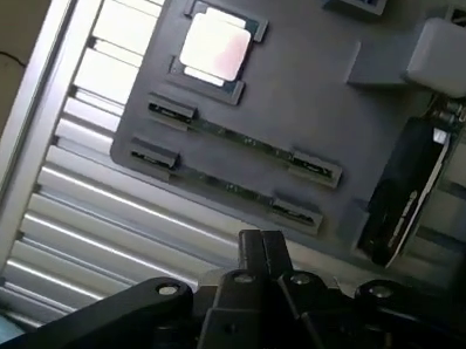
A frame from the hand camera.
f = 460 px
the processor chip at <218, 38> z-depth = 32.0 cm
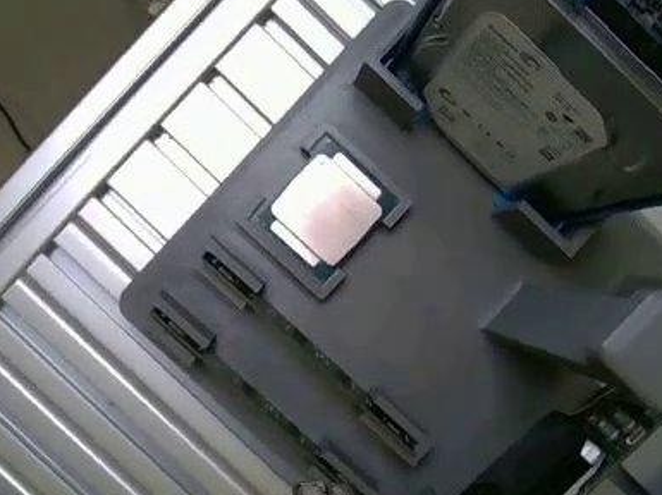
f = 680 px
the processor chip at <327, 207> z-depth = 32.0 cm
